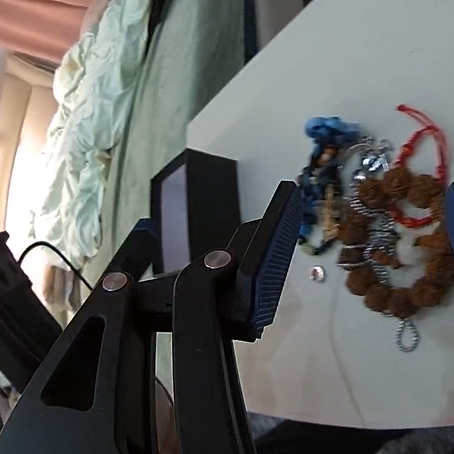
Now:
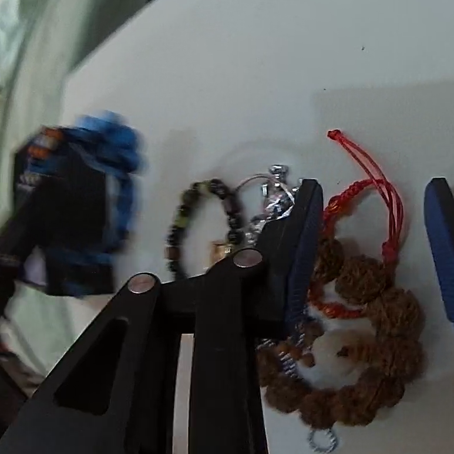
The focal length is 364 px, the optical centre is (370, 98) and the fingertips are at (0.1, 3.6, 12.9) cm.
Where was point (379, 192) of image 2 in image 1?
[432, 134]
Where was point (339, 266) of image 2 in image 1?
[410, 184]
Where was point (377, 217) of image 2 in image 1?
[432, 150]
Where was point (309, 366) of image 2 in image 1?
[395, 267]
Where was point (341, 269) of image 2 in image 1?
[411, 184]
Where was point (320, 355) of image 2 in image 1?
[403, 251]
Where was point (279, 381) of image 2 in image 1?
[374, 285]
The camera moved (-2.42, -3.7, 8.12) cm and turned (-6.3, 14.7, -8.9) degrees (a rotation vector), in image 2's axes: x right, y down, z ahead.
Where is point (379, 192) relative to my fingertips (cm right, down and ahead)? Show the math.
Match in image 1: (432, 134)
Lens distortion: small
Without the rotation = (432, 134) rotated by (6.3, -14.7, 8.9) degrees = (335, 95)
Parallax in y = 95 - 192 = -97 px
Pixels from centre = 95 - 98 = -3 px
Depth = (focal length * move down - pixels from centre * move ahead) / parallax = (364 * (-3.7) - (-3) * 8.12) / (-97) = (-1346.8 - (-24.36)) / (-97) = -1322.44 / (-97) = 13.6 cm
Right of the camera = (x - centre x) * depth / focal length = (379 - 370) * 13.6 / 364 = 0.3 cm
Down from the camera = (y - centre y) * depth / focal length = (192 - 98) * 13.6 / 364 = 3.5 cm
From the fingertips = (right, down, depth) - fingertips = (0.3, 3.5, 13.6) - (0.1, 3.6, 12.9) = (0.2, -0.1, 0.7) cm
If I closed now, would that point be between the fingertips? maybe
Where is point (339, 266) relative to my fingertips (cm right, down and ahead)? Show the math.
Match in image 1: (410, 184)
Lens distortion: too large to triangulate
Depth by eye ≈ 12.3 cm
Right of the camera ≈ -1.2 cm
Down from the camera ≈ 6.2 cm
From the fingertips = (right, down, depth) - fingertips = (-1.2, 6.2, 12.3) - (0.1, 3.6, 12.9) = (-1.3, 2.6, -0.6) cm
If I closed now, would that point be between the fingertips? no
